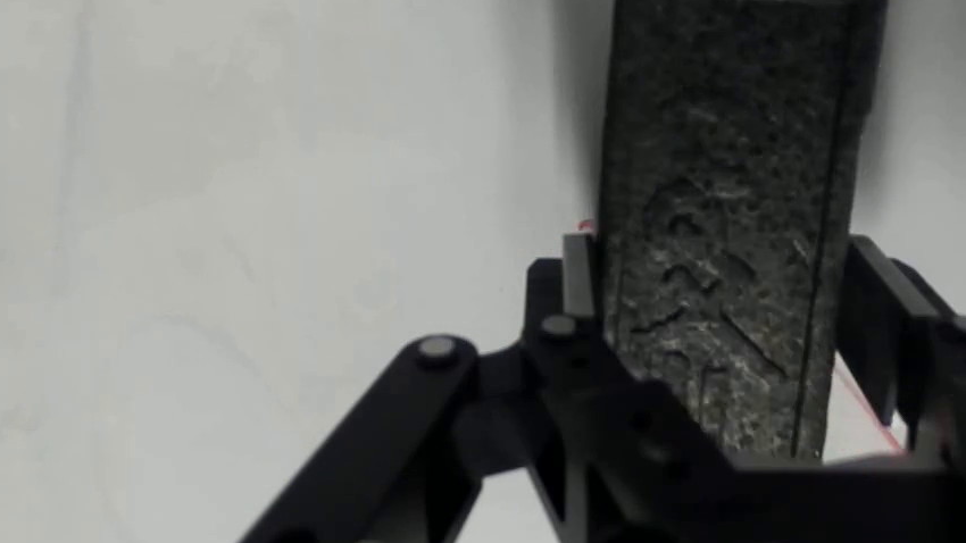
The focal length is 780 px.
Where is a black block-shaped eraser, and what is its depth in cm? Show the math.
Location: (737, 152)
Endpoints: (598, 194), (849, 221)
Size in the image = √((849 − 598)² + (221 − 194)²) = 252 px
Physical size ≈ 4.9 cm
Depth = focal length × physical size / size in the image = 780 × 4.9 / 252 = 15.2 cm
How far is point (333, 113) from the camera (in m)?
0.21
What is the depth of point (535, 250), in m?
0.20
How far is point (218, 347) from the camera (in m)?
0.22
